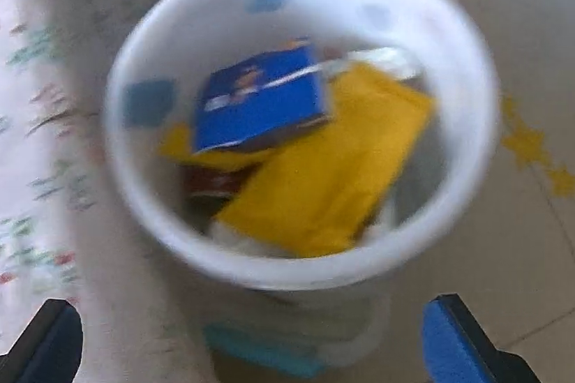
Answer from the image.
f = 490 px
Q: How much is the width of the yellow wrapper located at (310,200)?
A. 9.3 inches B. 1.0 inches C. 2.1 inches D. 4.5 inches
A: C
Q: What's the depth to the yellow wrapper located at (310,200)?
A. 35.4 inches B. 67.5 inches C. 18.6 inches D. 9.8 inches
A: D
